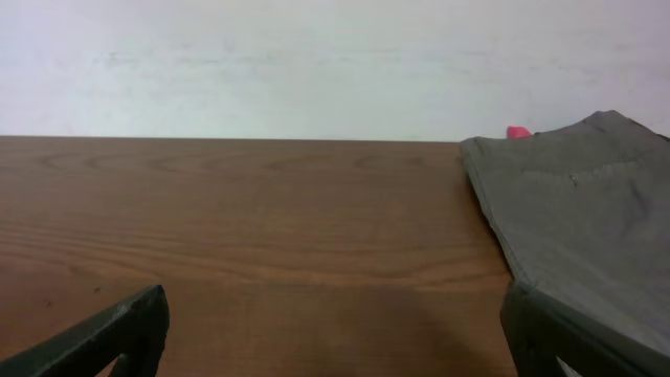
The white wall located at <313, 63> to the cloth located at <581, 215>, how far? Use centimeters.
I'd say 42.2cm.
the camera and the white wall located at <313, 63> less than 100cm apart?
yes
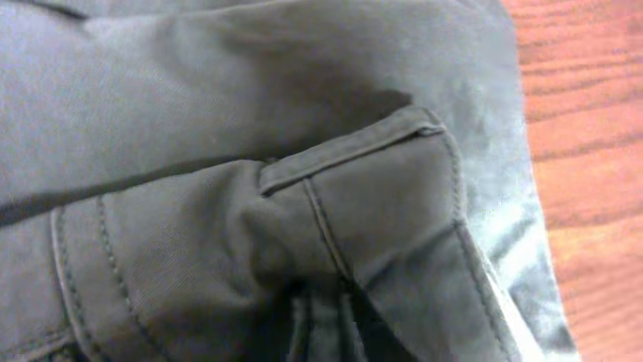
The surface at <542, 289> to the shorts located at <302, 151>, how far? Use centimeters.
I'd say 10.5cm.
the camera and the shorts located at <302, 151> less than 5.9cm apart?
no
